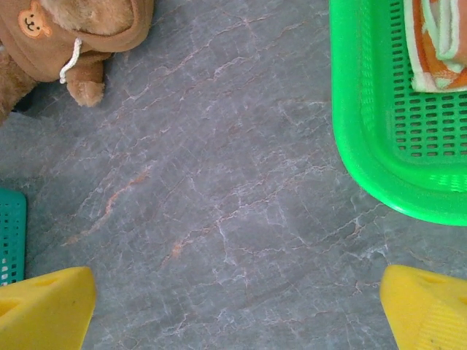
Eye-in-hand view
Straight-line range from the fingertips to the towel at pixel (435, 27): 249 millimetres.
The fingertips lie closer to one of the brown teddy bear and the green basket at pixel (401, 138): the green basket.
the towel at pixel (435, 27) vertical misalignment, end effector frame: 78 millimetres up.
